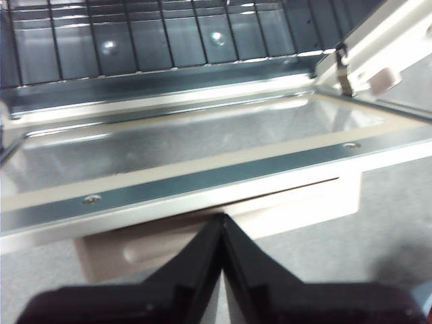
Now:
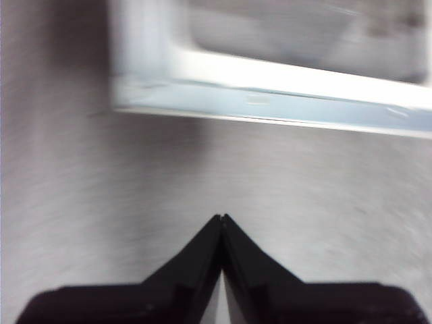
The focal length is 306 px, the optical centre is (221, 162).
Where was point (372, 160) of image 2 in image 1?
hidden
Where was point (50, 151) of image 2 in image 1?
out of view
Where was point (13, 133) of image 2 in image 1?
out of view
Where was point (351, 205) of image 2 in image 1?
out of view
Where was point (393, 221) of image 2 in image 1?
out of view
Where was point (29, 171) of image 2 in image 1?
out of view
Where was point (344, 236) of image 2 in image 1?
out of view
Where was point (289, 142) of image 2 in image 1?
hidden
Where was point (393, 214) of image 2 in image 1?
out of view
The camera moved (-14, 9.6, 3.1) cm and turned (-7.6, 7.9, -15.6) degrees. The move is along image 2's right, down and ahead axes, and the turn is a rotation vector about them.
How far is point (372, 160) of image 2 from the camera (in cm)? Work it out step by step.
Same point in image 1: hidden, so can't triangulate
Depth by eye ≈ 29.4 cm
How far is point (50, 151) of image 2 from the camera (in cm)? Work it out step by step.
Same point in image 1: out of view, so can't triangulate
Depth by eye ≈ 19.9 cm
